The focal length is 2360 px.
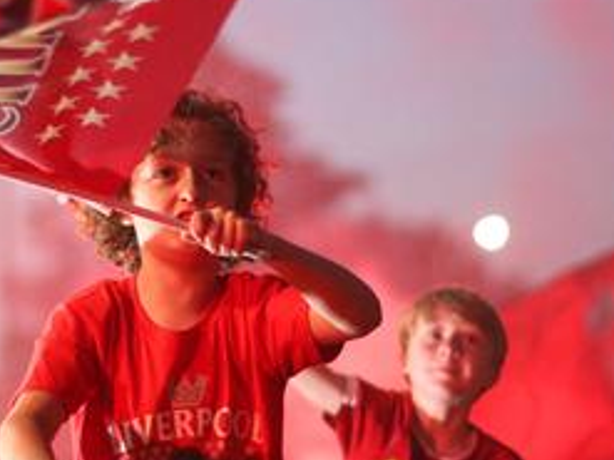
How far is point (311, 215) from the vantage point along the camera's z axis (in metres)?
9.06

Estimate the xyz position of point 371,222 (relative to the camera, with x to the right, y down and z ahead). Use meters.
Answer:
(0.25, -0.03, 9.08)

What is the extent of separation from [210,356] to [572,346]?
15.5 ft

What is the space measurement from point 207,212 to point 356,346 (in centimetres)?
479

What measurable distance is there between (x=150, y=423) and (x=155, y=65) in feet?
2.16

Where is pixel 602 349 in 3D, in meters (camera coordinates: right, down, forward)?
(1.10, 0.45, 8.89)

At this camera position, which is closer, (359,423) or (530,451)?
(359,423)

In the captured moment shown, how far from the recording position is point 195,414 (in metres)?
4.27

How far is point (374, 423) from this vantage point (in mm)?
5927

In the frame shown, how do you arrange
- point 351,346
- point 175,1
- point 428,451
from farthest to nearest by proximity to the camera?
point 351,346
point 428,451
point 175,1

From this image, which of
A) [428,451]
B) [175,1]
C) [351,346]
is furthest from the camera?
[351,346]

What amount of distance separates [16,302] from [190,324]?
468 cm

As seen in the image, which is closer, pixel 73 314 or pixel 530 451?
pixel 73 314

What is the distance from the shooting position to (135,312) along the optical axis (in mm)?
4393

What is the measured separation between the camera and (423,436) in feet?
19.1

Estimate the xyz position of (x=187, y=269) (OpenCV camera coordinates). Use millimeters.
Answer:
(-220, 73, 4365)

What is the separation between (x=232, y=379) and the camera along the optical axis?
14.1ft

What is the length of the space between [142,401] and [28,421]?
0.24 m

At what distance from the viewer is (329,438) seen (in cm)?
869

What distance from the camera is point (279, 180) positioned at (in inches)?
354

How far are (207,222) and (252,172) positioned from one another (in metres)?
0.66

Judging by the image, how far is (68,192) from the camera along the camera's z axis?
3932mm

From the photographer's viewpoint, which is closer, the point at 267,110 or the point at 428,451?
the point at 428,451
